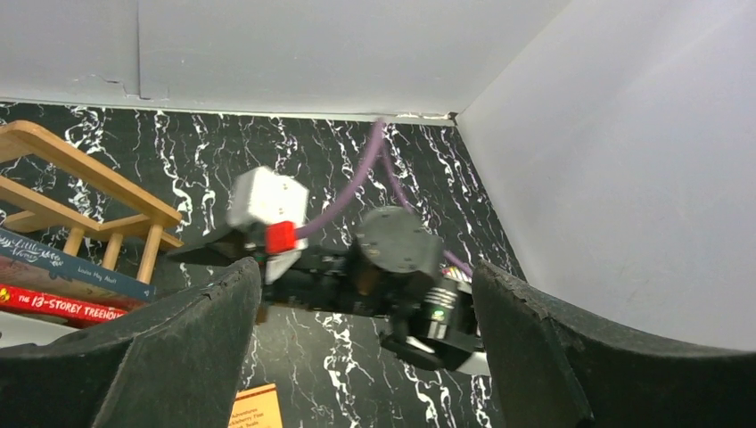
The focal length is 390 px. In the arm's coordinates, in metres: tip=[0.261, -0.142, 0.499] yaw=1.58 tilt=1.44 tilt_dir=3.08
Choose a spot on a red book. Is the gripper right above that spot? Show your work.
Red book: at (24, 302)
Where the gripper would land: (207, 396)
Offset right in the image ≈ -0.179 m
Offset up in the image ≈ 0.042 m
Image right, in the arm's axes = (cos(yaw), sin(yaw)) = (cos(1.58), sin(1.58)) = (-0.009, 1.000)
Image up, in the arm's axes = (-sin(yaw), cos(yaw)) = (-1.000, -0.009)
Move = offset right × image right + offset up × image up = -0.179 × (-0.009, 1.000) + 0.042 × (-1.000, -0.009) = (-0.040, -0.179) m
Goal = tip + move = (0.261, -0.142) + (-0.040, -0.179) = (0.221, -0.321) m
Distance to move = √((-0.040)² + (-0.179)²) = 0.183 m
Lined up (within 0.02 m)? 0.183 ≥ 0.02, so no
